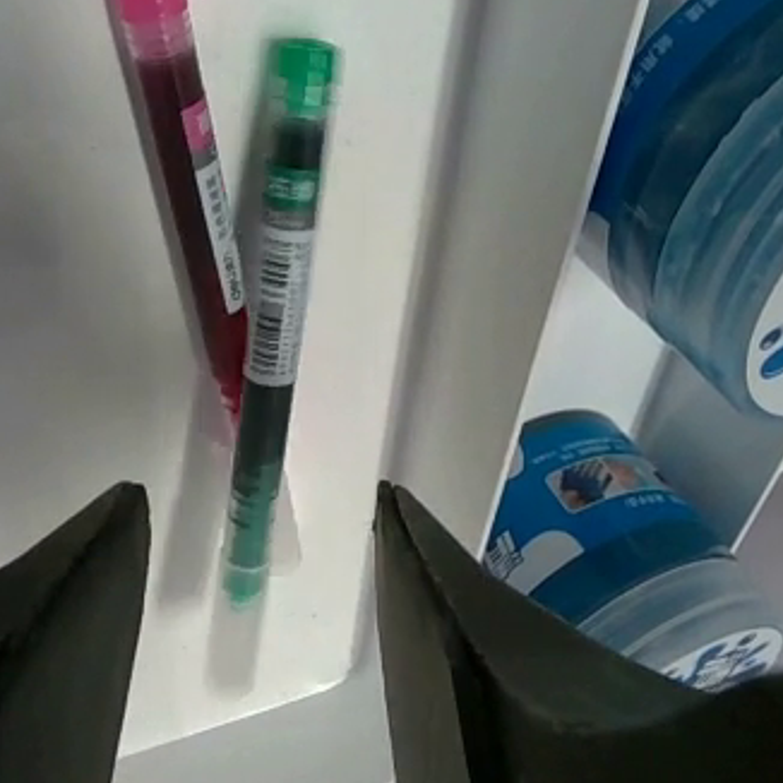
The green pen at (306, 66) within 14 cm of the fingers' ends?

Yes.

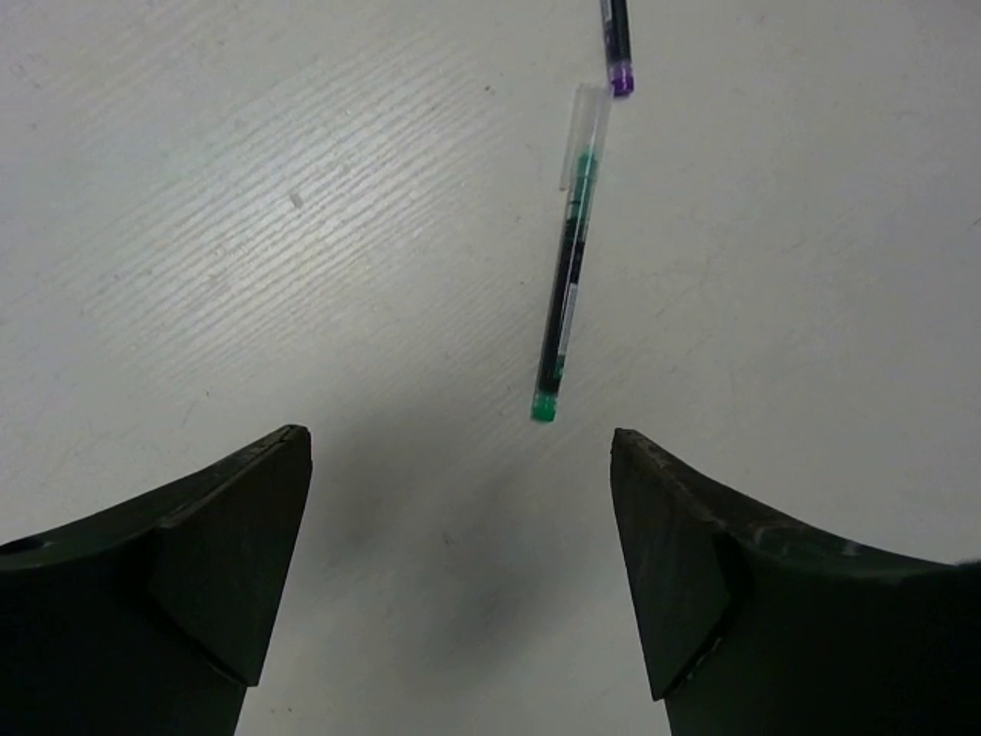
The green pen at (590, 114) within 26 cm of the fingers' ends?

Yes.

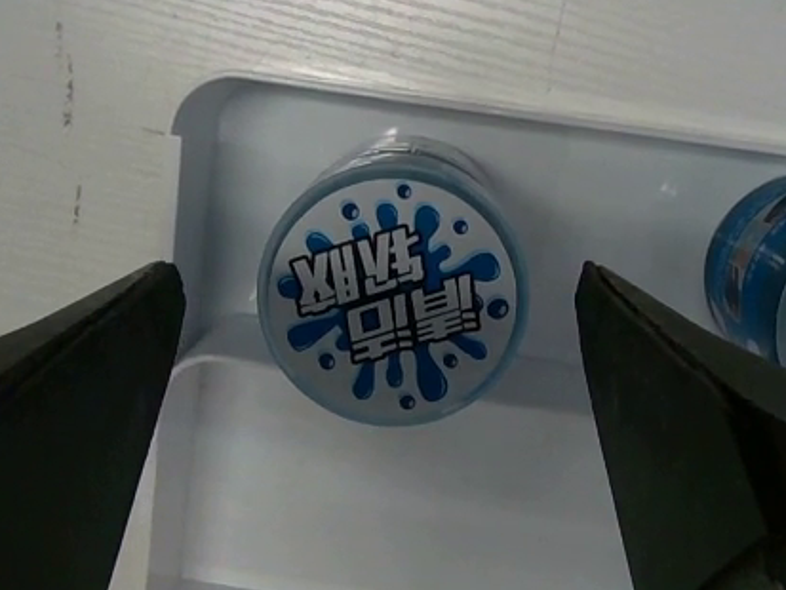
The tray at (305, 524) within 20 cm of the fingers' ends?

Yes.

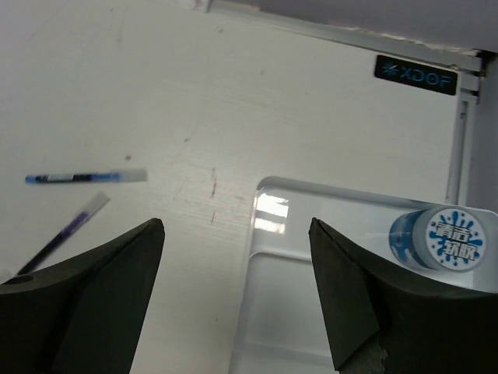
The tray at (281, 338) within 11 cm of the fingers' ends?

No.

